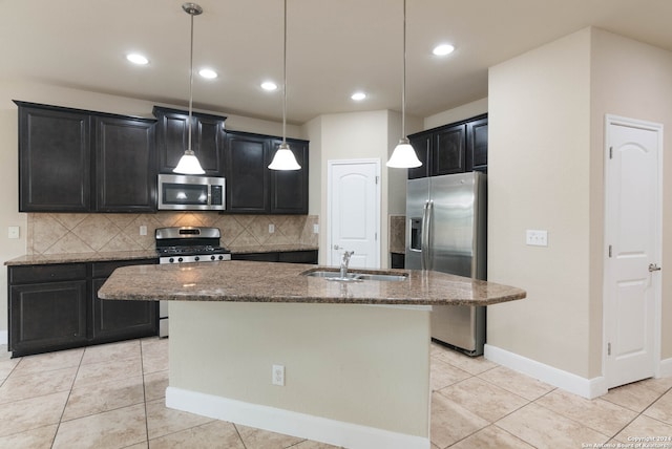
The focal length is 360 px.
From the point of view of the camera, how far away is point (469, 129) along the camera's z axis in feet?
12.5

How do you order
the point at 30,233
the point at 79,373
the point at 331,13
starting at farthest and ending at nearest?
the point at 30,233 > the point at 79,373 > the point at 331,13

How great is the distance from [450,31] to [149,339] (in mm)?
4076

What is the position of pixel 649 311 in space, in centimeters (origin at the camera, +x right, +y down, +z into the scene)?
(256, 71, 296)

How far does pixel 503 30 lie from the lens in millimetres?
2719

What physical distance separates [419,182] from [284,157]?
198 centimetres

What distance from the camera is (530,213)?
301 cm

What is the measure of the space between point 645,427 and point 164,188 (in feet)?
15.1

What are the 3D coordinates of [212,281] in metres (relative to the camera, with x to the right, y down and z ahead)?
(-0.71, 0.33, 2.08)

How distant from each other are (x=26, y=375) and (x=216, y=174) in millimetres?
2583

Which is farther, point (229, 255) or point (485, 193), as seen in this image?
point (229, 255)

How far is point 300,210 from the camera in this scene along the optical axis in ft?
16.7

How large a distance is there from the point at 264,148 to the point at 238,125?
52cm

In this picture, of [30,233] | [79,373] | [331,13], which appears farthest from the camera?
[30,233]

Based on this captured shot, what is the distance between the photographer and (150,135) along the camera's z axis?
4.04 metres

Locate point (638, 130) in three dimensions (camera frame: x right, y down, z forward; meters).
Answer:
(2.40, -0.74, 2.87)

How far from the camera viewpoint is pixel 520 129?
3.11 m

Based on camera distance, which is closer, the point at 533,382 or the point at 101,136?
the point at 533,382

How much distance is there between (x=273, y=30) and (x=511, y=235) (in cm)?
258

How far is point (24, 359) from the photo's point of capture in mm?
3297

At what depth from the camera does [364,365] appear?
205 cm

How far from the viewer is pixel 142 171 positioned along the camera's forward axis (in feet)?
13.2

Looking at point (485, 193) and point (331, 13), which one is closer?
point (331, 13)
